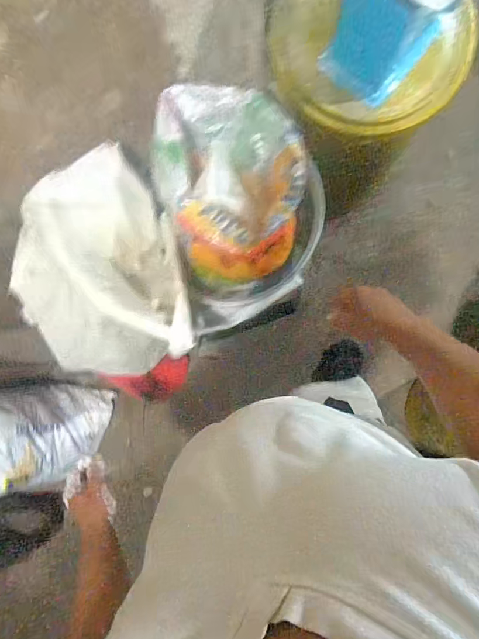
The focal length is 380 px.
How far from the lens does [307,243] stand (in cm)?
95.2

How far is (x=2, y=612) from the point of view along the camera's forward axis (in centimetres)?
101.3

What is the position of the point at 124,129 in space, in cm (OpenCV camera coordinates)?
(-22.2, -34.8, 79.5)

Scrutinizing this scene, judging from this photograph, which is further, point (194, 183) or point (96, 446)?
point (96, 446)

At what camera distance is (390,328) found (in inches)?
43.85

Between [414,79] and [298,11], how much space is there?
0.297 metres

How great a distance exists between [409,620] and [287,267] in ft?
2.871

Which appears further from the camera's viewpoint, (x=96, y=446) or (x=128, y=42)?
(x=96, y=446)

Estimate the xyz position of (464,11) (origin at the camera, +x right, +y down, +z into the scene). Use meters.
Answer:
(0.462, -0.618, 0.919)

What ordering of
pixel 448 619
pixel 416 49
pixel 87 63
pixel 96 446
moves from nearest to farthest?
pixel 448 619, pixel 87 63, pixel 416 49, pixel 96 446

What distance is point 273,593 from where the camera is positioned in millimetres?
179

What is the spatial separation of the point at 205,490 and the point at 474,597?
0.215 metres

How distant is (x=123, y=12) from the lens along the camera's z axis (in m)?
0.659

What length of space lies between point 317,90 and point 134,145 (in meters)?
0.503

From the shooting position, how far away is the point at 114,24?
66.0 cm

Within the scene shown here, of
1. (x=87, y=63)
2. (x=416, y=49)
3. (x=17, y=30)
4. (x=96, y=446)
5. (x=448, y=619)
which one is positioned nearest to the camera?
(x=448, y=619)

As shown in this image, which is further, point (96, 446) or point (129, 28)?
point (96, 446)

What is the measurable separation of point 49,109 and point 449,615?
810 mm

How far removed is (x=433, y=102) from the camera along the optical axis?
0.994 metres

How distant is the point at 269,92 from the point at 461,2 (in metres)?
0.413

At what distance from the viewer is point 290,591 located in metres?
0.175

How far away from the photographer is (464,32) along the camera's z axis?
938mm

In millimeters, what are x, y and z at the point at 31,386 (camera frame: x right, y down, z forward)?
(-605, 204, 1075)
